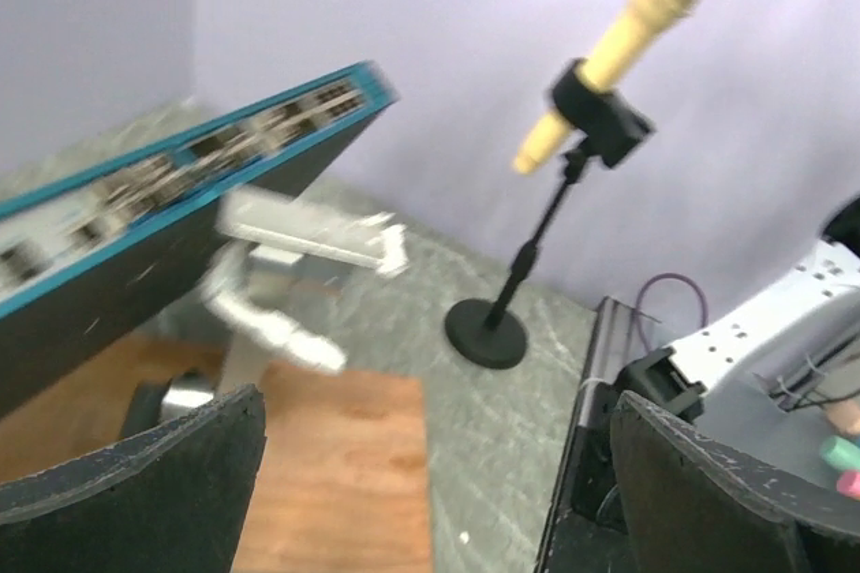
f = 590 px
If the cream microphone near (629, 37) were moved to the opposite side of the gripper, would it then be to the right of the gripper from the camera's view? no
Which way should the gripper move sideways to back away from the cream microphone near (629, 37), left or right, from the camera's view? left
